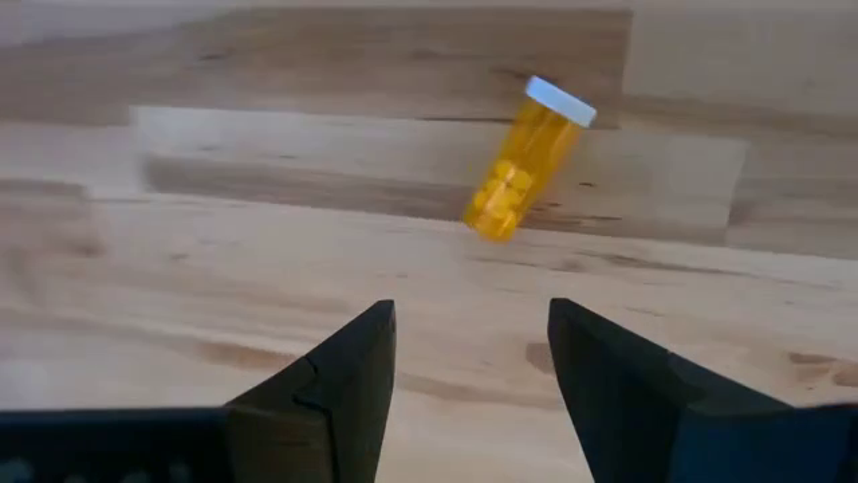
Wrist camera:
Give me the in-plane correction for aiming the gripper at the orange bottle. Answer in centimeters. Answer in a sentence.
To aim the arm at the orange bottle, jog it 2.6 cm right and 2.5 cm up.
What's the forward offset of the orange bottle from the fingertips along the tool axis in centimeters? Answer in a sentence.
Measured along the approach axis, the fingertips are short of the orange bottle by 8.1 cm.
